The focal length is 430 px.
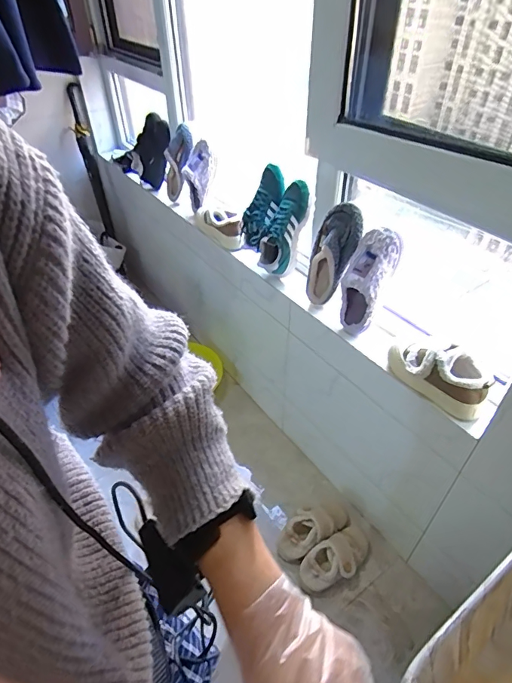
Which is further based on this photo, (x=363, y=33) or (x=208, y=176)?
(x=208, y=176)

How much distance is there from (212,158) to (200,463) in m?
1.298

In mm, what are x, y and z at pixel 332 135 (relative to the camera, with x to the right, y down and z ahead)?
(157, -420, 898)

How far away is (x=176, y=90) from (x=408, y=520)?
152.1 centimetres

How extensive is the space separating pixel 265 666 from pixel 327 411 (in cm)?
106.3

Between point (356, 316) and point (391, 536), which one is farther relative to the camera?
point (391, 536)

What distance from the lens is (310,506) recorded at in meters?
1.296

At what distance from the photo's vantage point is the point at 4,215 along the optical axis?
0.677ft

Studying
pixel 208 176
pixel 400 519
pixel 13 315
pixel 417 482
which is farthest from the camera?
pixel 208 176

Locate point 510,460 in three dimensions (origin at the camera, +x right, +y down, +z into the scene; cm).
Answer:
(49.4, 23.1, 82.8)

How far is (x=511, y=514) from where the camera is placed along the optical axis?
0.883 metres

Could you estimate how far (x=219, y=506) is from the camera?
309 mm

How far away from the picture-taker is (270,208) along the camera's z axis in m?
1.236

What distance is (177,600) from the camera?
0.321m

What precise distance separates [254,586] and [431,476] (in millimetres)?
877

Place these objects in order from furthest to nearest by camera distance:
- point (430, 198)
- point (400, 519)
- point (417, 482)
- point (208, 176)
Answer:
point (208, 176)
point (400, 519)
point (417, 482)
point (430, 198)

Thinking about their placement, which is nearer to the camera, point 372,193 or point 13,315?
point 13,315

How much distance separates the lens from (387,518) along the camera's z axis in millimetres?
1243

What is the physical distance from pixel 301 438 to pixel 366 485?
285 mm

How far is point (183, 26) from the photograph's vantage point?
4.475ft

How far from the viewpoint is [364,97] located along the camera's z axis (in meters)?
0.999

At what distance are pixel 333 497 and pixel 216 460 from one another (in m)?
1.167

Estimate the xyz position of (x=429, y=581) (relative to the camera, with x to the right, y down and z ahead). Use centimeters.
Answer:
(48.2, 66.7, 117.5)
